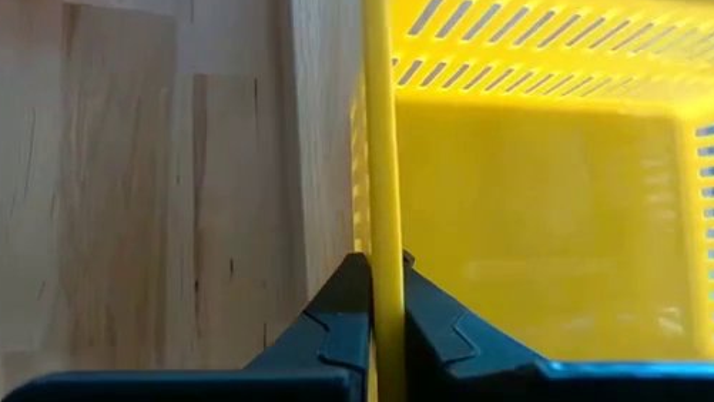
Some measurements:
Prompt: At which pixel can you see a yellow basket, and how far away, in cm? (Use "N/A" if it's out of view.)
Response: 535,163, 18.8 cm

